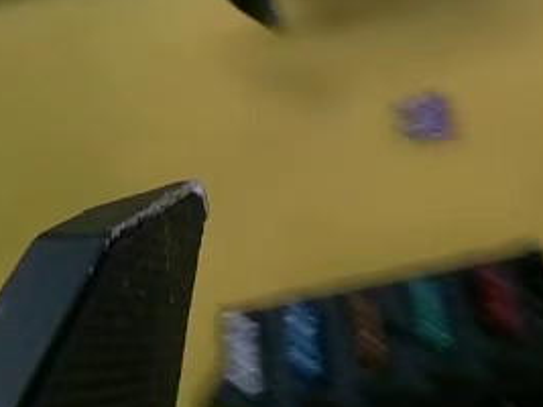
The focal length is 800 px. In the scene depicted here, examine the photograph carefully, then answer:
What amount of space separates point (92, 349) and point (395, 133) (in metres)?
0.22

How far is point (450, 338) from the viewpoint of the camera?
0.671 ft

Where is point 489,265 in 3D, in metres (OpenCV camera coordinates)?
(0.059, 0.017, 0.214)

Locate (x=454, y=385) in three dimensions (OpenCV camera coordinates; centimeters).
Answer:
(4.6, 4.6, 20.0)

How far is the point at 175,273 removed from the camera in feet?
0.32

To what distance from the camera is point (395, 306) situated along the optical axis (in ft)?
0.69

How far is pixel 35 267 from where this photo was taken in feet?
0.25

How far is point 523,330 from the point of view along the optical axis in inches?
7.96

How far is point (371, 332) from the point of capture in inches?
8.21

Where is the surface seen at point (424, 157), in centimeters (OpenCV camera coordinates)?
(5.2, -1.6, 27.0)

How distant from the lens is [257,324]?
21.5cm

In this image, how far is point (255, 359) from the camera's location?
20.9cm

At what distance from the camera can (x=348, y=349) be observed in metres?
0.21
